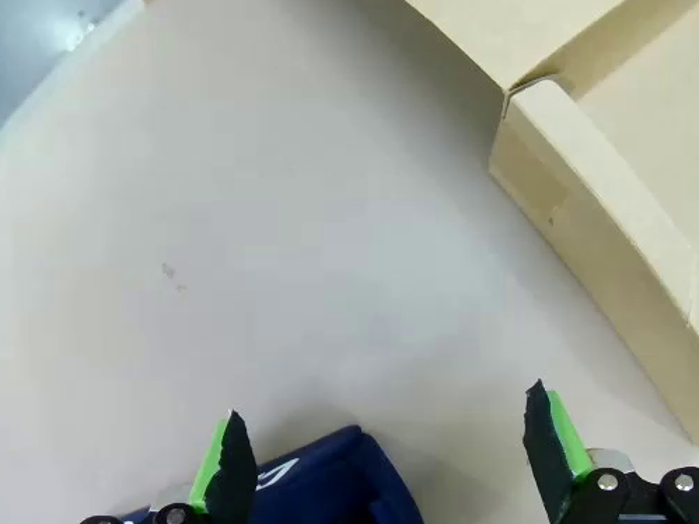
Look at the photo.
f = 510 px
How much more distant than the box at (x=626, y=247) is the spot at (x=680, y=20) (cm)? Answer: ~8.4 cm
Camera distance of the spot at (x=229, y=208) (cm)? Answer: ~26.4 cm
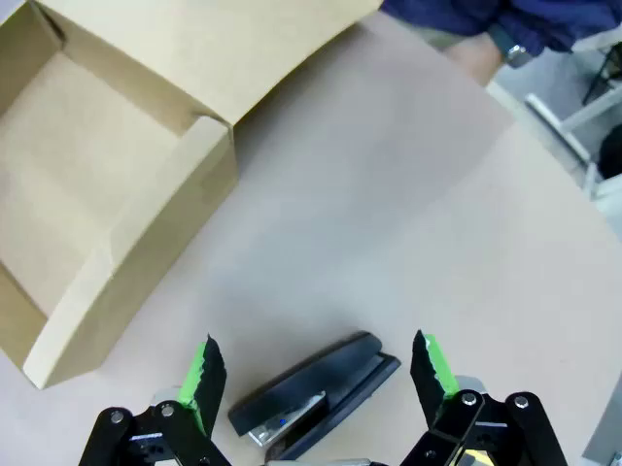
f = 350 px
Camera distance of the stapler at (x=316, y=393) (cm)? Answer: ~21.5 cm
